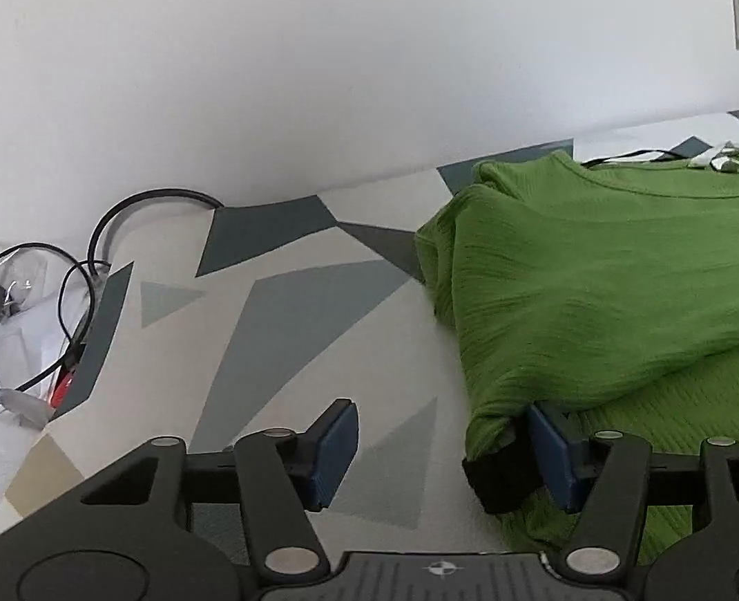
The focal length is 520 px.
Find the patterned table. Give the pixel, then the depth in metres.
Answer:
(273,315), 0.282 metres

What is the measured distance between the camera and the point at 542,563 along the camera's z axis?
0.059 meters

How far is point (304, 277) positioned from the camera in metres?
0.302

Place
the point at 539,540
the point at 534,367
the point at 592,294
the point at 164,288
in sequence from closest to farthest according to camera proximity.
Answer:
the point at 539,540 → the point at 534,367 → the point at 592,294 → the point at 164,288

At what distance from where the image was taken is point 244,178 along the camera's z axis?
1.288 ft

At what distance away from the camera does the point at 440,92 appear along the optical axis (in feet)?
1.176

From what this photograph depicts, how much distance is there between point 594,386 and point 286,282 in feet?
0.643

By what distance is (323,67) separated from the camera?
1.140ft

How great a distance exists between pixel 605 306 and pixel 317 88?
26.7 cm

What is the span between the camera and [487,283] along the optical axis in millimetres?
202

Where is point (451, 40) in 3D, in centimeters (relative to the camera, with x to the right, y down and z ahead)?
(5.4, -18.7, 33.6)

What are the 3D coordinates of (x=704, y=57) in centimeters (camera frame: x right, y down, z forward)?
(27.4, -20.5, 33.1)

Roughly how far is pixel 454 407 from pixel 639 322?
78 millimetres

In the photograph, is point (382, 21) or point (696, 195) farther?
point (382, 21)

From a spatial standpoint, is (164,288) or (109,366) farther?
(164,288)

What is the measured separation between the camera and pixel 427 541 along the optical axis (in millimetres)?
148

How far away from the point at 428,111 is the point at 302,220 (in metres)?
0.123

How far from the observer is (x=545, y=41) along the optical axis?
0.335 m
